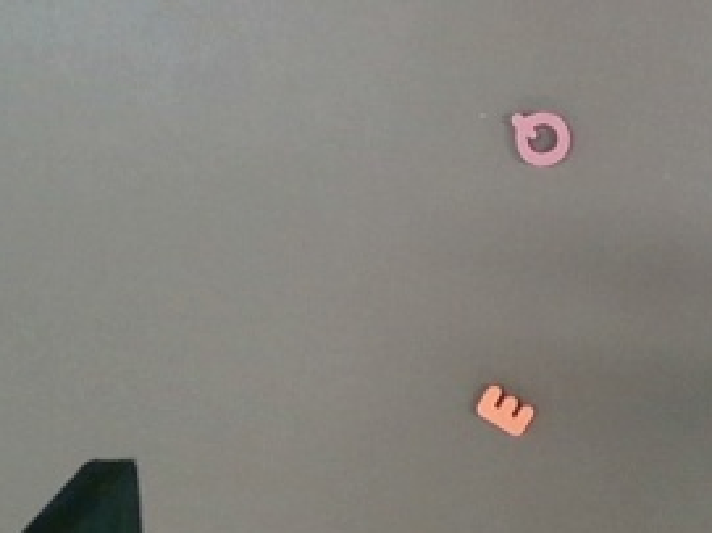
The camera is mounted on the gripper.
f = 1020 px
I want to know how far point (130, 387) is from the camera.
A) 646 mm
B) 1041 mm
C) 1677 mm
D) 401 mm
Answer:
A
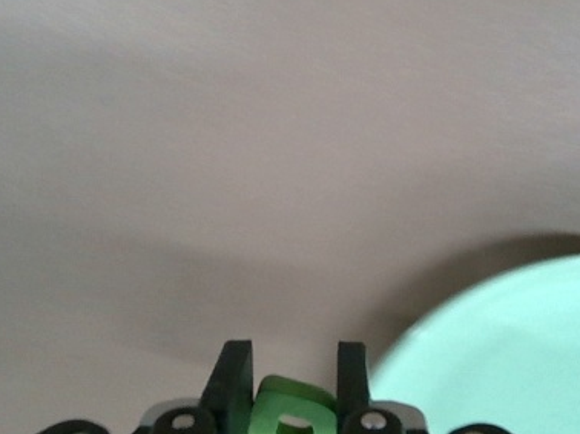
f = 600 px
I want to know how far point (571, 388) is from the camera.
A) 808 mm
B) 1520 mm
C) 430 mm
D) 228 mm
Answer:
D
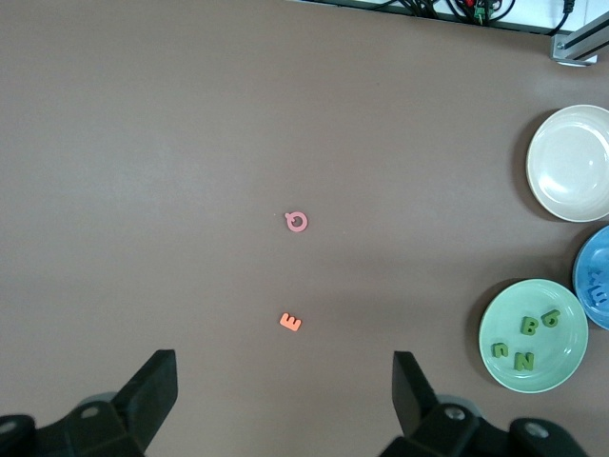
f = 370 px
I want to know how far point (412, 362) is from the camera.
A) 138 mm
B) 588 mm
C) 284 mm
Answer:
A
